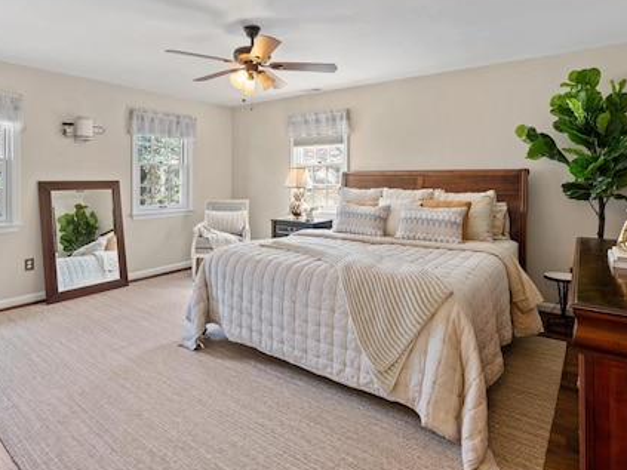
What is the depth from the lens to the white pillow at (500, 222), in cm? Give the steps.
Edges: (501, 201), (501, 239)
Physical span parallel to the image plane ~ 35.1 cm
Span in pixels = 239 - 201 = 38 px
Focal length ~ 400 px
Depth = focal length * physical span / span in pixels = 400 * 35.1 / 38 = 369.5 cm
